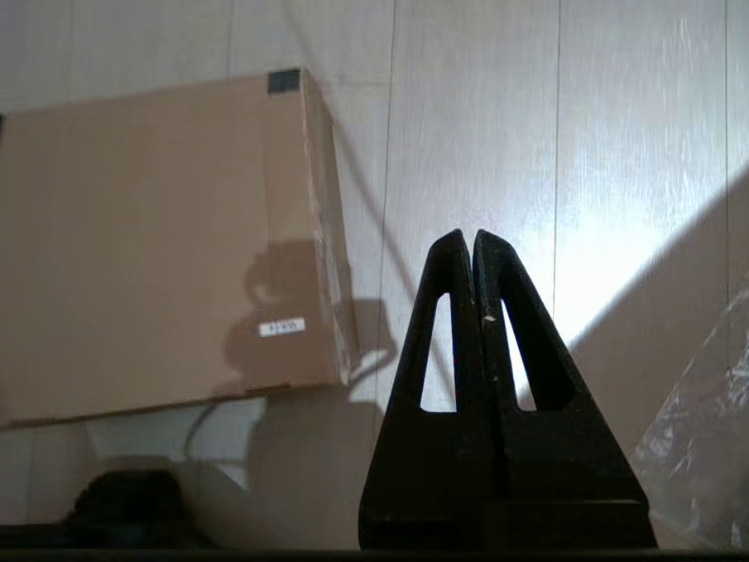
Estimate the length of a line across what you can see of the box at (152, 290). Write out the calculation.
Physical span: about 29.4 cm
Opposite edges: (127, 98), (167, 405)
Apparent span = sqrt((167 - 127)^2 + (405 - 98)^2) = 310 px
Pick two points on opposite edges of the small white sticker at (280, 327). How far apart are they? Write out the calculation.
Physical span: about 4.0 cm
Opposite edges: (259, 330), (304, 324)
Apparent span = sqrt((304 - 259)^2 + (330 - 324)^2) = 45 px
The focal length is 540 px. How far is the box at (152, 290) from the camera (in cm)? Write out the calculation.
Distance = focal length * physical span / apparent span = 540 * 29.4 / 310 = 51.2 cm
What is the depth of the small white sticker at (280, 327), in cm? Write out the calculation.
Distance = focal length * physical span / apparent span = 540 * 4.0 / 45 = 48.0 cm
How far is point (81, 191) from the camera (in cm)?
50.1
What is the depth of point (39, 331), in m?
0.478
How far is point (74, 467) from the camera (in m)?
0.606
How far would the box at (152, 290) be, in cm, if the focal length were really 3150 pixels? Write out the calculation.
Distance = focal length * physical span / apparent span = 3150 * 29.4 / 310 = 298.7 cm
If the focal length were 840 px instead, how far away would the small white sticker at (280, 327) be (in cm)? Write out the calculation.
Distance = focal length * physical span / apparent span = 840 * 4.0 / 45 = 74.7 cm
